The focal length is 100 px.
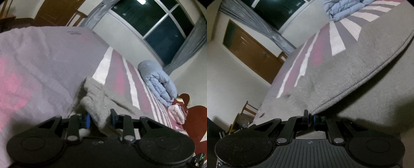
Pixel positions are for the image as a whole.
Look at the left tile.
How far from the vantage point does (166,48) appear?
1517 mm

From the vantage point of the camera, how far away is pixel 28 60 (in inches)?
6.53

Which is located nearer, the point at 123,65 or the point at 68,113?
the point at 68,113

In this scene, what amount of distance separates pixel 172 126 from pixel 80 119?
0.994 metres

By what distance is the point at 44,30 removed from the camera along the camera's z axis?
0.294m

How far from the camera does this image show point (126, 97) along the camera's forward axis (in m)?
0.391

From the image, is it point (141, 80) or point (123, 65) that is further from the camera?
point (141, 80)

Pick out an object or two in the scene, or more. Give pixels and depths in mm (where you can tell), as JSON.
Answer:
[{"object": "striped bedspread", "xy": [38, 62], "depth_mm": 190}, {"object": "dark window", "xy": [152, 22]}, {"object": "folded blue quilt", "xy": [158, 83], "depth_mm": 904}]

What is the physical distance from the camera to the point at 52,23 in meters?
1.329

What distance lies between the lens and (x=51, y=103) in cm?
15.7

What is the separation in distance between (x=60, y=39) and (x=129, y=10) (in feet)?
5.306

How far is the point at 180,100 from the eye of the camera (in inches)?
38.08

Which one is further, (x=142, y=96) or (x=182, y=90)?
(x=182, y=90)

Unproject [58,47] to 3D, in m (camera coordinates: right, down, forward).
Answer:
(-0.154, -0.144, 0.296)

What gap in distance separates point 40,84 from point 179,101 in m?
1.395

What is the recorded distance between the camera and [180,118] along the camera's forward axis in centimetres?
100.4

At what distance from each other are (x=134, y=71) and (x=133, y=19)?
1102mm

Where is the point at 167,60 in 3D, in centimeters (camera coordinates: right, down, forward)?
(141.4, -59.5, 164.5)
